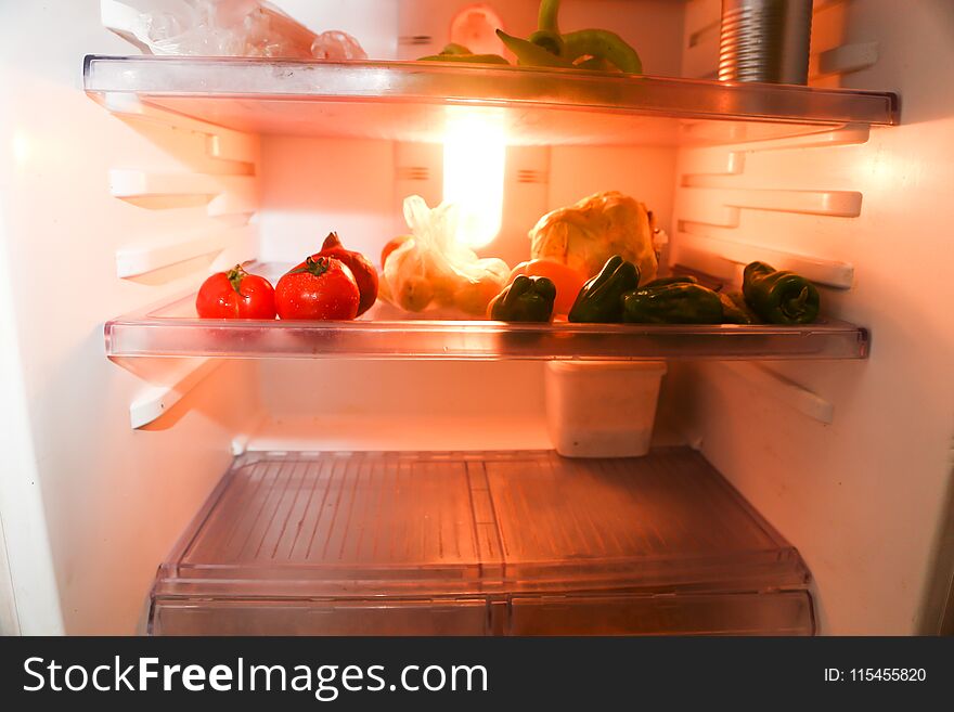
[request] width of the red tomato at column 318, row 290? Roughly is fine.
[reply] Approx. 2 inches.
[request] Judging by the image, how wide do you think the white plastic container is? Roughly is fine.
[reply] Approx. 4 inches.
[request] What does the upper glass shelf at column 506, row 88 measure lengthwise? Roughly is fine.
[reply] Approx. 22 inches.
